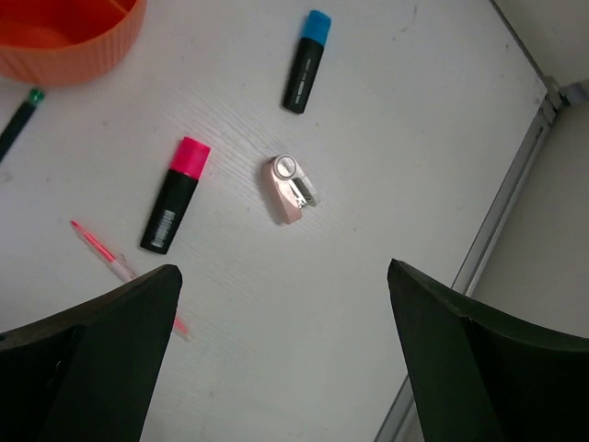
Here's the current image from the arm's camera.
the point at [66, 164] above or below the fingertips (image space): above
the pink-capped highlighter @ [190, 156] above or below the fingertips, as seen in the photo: above
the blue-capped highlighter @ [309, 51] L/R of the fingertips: right
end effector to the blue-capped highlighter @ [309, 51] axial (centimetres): 29
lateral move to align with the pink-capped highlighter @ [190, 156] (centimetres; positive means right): -9
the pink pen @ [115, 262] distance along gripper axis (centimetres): 9
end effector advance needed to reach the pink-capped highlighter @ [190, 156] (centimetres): 17
